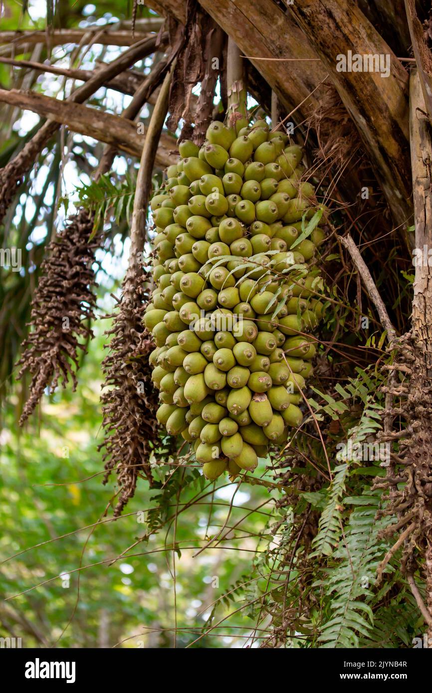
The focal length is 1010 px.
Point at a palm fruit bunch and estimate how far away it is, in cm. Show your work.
Location: (233, 294)
Endpoints: (227, 471), (241, 122)
Size in the image = √((241 - 227)² + (471 - 122)²) = 349 px
Physical size ≈ 82.0 cm
Distance = focal length × physical size / size in the image = 1010 × 82.0 / 349 = 237.3 cm
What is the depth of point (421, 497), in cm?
200.1
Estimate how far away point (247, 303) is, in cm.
233.3
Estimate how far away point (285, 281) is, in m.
2.332
